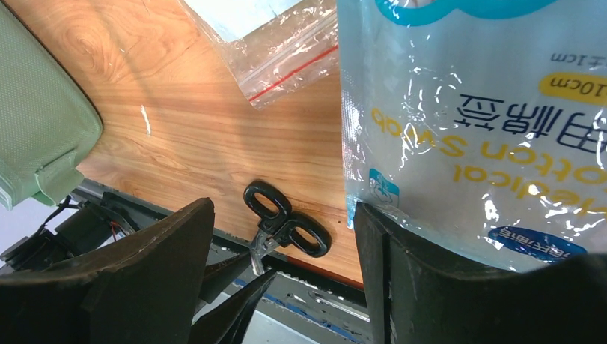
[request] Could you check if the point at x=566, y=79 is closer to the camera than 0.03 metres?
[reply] No
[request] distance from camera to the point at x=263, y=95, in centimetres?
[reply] 13.5 centimetres
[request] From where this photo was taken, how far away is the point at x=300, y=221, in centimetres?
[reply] 18.9 centimetres
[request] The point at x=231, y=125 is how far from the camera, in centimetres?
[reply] 16.8 centimetres
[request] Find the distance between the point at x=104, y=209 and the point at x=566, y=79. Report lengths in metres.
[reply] 0.531 metres
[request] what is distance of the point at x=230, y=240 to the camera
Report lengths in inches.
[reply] 11.8 inches
